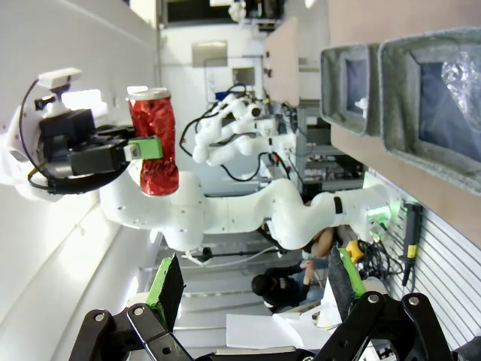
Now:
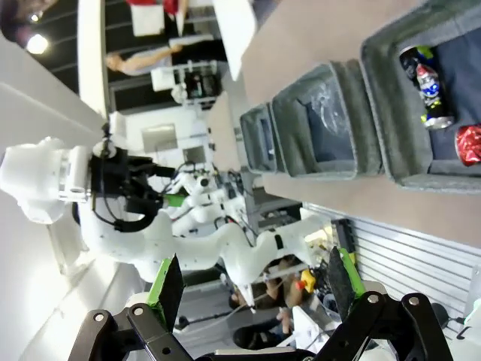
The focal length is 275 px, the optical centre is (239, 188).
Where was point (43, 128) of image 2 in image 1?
[85, 35]
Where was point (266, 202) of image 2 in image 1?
[319, 146]
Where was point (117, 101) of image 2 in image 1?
[169, 12]
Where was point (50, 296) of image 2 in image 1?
[73, 211]
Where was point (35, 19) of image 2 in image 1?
out of view
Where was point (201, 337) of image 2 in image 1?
[219, 262]
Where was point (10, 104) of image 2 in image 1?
[49, 12]
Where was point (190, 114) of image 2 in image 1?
[245, 34]
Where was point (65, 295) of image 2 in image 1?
[88, 211]
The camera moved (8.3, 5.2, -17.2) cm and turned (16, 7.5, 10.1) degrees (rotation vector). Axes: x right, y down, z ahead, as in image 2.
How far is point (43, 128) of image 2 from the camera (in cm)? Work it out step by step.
Match in image 1: (85, 35)
Lens distortion: too large to triangulate
Estimated depth: about 252.7 cm
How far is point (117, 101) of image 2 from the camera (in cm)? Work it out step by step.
Match in image 1: (169, 12)
Lens distortion: too large to triangulate
Estimated depth: about 568.0 cm
